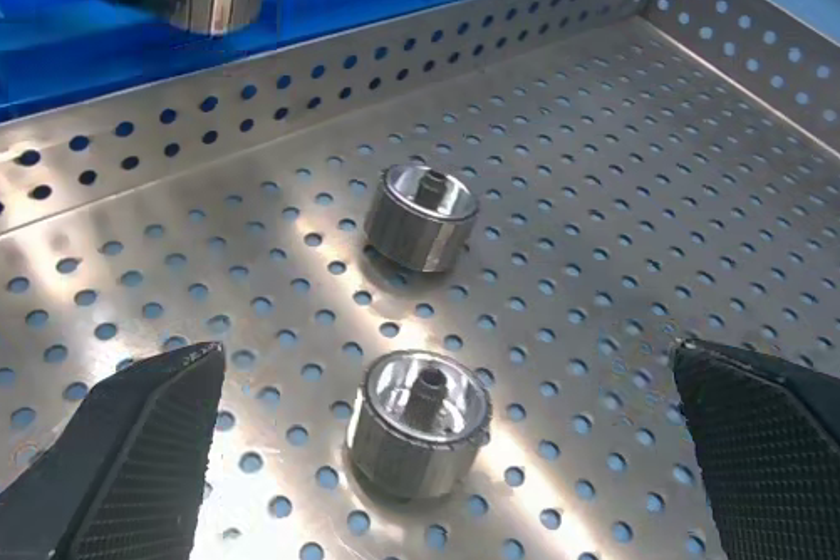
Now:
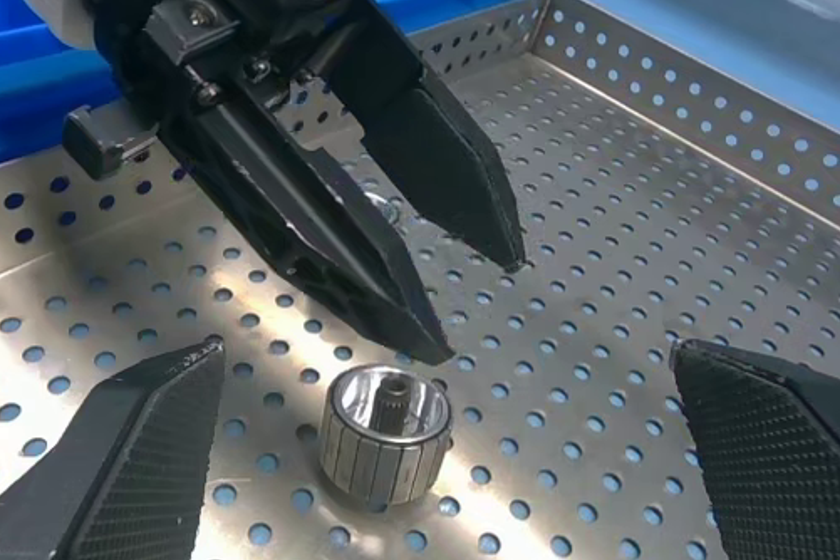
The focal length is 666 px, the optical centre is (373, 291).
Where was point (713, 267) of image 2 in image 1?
[809, 277]
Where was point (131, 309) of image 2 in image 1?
[184, 261]
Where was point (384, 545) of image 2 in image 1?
[403, 537]
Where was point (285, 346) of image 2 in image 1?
[331, 316]
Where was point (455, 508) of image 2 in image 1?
[482, 508]
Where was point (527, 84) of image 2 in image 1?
[631, 52]
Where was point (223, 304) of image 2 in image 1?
[276, 265]
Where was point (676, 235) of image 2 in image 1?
[772, 237]
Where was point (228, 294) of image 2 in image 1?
[282, 255]
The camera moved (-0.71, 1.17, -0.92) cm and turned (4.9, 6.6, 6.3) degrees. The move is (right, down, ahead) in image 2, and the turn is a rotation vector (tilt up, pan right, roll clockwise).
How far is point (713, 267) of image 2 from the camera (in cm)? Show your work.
In image 1: (809, 277)
Lens distortion: small
Without the rotation = (809, 277) rotated by (-4.9, -6.6, -6.3) degrees = (706, 292)
Shift in y = 292 - 267 = 25 px
Pixels from centre = 292 - 291 = 1 px
Depth = (focal length * move down - pixels from centre * move ahead) / shift = (666 * 1.17 - 1 * (-0.92)) / 25 = (779.22 - (-0.92)) / 25 = 780.14 / 25 = 31.2 cm
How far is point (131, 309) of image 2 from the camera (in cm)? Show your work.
In image 1: (184, 261)
Lens distortion: small
Without the rotation = (184, 261) rotated by (-4.9, -6.6, -6.3) degrees = (99, 344)
Shift in y = 344 - 309 = 35 px
Pixels from centre = 344 - 291 = 53 px
Depth = (focal length * move down - pixels from centre * move ahead) / shift = (666 * 1.17 - 53 * (-0.92)) / 35 = (779.22 - (-48.76)) / 35 = 827.98 / 35 = 23.7 cm
